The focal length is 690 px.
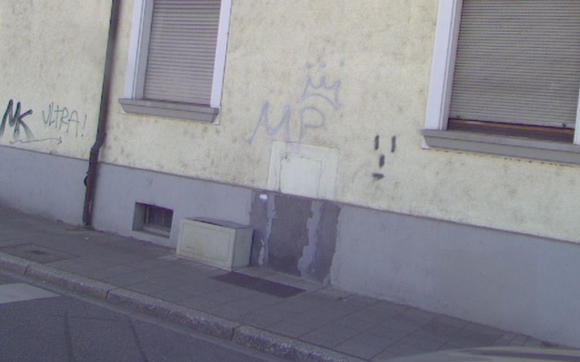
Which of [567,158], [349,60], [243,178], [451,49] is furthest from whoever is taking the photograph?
[243,178]

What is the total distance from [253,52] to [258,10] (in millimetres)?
459

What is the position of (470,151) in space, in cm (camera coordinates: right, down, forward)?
(170, -27, 662)

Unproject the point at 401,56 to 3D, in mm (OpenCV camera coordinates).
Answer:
(1128, -1221, 7009)

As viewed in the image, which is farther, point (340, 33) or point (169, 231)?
point (169, 231)

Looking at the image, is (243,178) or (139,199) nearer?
(243,178)

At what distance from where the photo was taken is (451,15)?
676cm

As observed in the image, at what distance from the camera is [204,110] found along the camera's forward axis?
804 centimetres

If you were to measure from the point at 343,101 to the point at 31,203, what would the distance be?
483 centimetres

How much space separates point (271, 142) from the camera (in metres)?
7.75

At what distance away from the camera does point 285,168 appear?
7651 mm

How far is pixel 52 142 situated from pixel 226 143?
2.92 m

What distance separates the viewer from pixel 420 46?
6.92 m

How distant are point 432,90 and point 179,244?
11.2ft

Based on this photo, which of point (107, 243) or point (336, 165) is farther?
point (107, 243)

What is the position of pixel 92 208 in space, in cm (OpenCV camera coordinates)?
(-258, 34, 887)

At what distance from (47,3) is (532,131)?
6.73 meters

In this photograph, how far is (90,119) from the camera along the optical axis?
9090mm

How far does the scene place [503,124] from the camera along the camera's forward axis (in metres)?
6.74

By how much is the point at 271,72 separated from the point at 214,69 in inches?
31.9

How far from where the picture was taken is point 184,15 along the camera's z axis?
8528mm

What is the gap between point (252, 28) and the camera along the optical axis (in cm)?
788

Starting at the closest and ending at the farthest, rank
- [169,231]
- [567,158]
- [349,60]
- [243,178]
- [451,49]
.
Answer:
[567,158] < [451,49] < [349,60] < [243,178] < [169,231]
